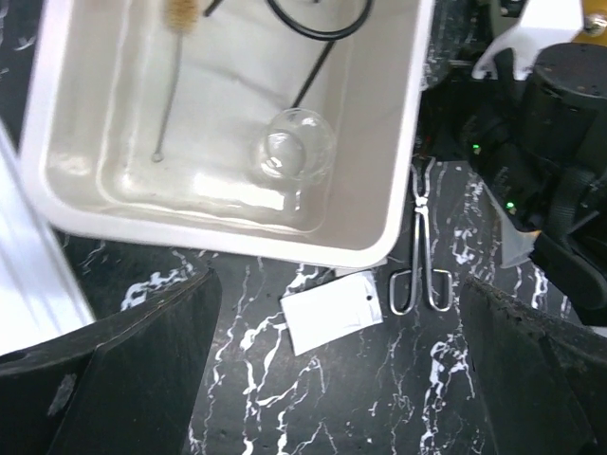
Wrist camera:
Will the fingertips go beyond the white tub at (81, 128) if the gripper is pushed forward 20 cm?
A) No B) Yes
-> B
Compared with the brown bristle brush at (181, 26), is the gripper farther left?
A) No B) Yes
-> A
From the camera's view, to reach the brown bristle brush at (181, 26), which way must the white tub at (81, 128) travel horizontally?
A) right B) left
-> A
